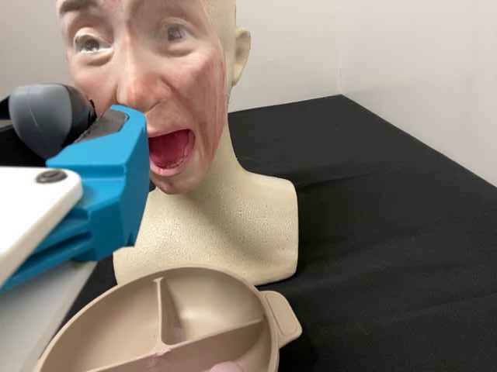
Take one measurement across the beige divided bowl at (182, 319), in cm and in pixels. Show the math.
True size ~ 18.3 cm
Edges: (71, 319), (297, 319)
Size in pixels = 297 - 71 = 226 px
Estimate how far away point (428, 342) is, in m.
0.266
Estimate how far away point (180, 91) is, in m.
0.230
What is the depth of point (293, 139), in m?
0.696
